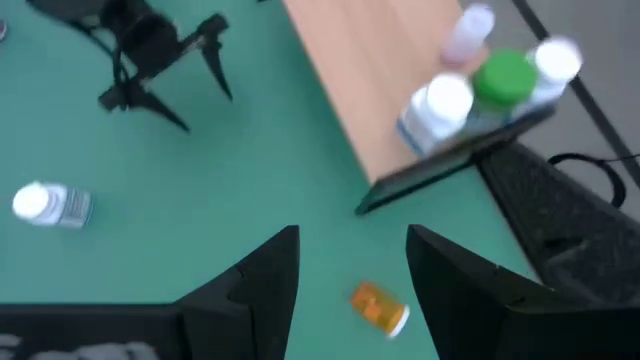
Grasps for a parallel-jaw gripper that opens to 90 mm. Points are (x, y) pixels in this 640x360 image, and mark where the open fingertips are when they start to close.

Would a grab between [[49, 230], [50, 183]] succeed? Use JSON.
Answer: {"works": true}

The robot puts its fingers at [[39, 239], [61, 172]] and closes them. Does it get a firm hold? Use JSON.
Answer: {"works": true}

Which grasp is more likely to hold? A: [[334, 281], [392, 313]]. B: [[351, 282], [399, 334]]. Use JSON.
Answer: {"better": "B", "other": "finger_hits_object"}

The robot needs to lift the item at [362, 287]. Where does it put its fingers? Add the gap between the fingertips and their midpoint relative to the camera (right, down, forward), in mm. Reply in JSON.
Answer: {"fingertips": [[362, 325], [390, 287]], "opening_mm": 61, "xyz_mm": [74, 163, 429]}

